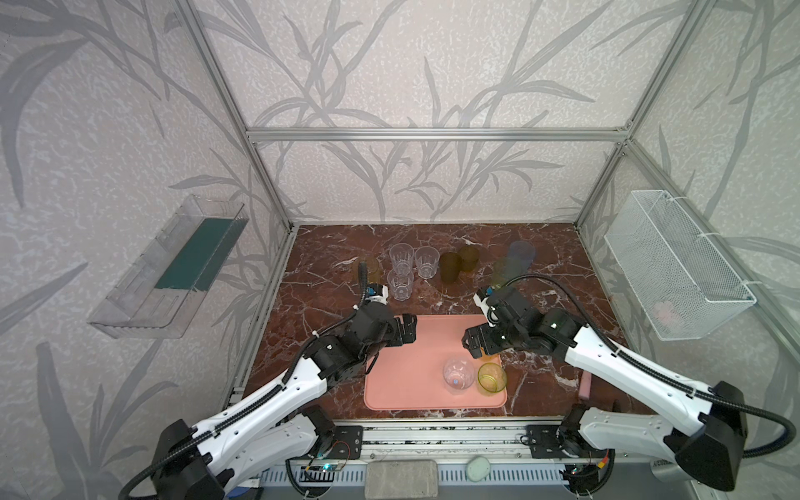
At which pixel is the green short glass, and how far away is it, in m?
(492, 378), 0.844 m
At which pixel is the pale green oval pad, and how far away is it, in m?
(478, 468), 0.698 m
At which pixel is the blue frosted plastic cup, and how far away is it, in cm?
(521, 255), 100.7 cm
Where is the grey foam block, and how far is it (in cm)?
(385, 479), 67.9 cm
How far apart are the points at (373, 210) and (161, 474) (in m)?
0.96
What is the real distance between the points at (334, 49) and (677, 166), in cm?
96.1
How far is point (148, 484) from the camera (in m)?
0.65
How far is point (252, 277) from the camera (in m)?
1.04
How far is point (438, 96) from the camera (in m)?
0.91
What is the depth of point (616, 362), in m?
0.47
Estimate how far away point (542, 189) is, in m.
1.17
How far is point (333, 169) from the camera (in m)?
1.09
